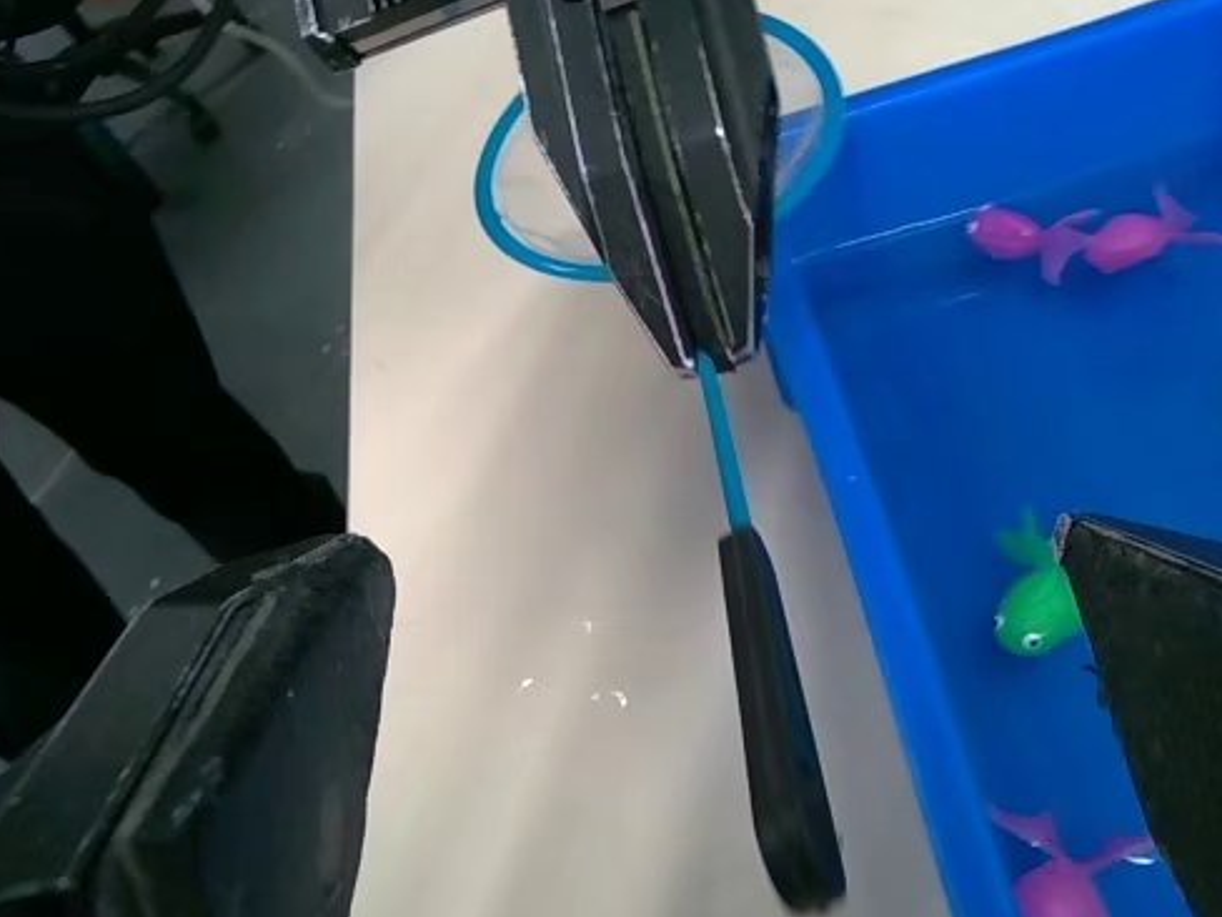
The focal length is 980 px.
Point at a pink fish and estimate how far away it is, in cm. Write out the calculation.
Position in the image: (1002, 231)
Opposite edges: (972, 242), (1077, 248)
Size in the image = √((1077 − 972)² + (248 − 242)²) = 105 px
Physical size ≈ 3.1 cm
Distance from the camera = focal length × physical size ÷ size in the image = 980 × 3.1 ÷ 105 = 28.9 cm
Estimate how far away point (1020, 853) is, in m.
0.204
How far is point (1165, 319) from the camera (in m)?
0.279
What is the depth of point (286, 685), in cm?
6.8
